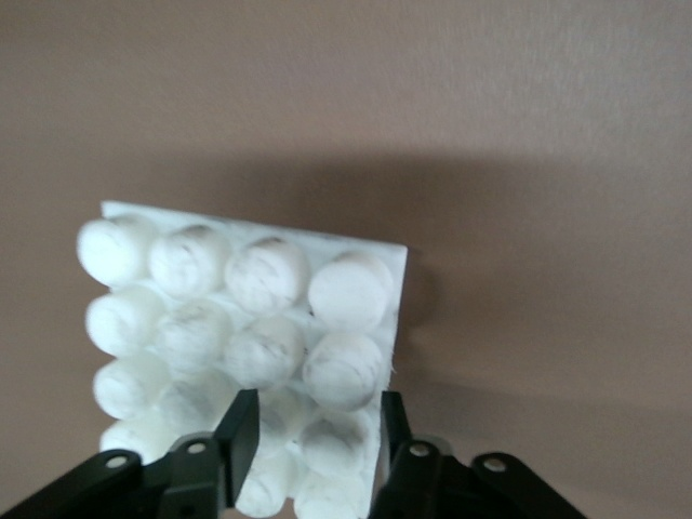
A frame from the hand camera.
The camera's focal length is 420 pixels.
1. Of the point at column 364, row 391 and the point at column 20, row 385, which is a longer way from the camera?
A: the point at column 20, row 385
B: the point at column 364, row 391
A
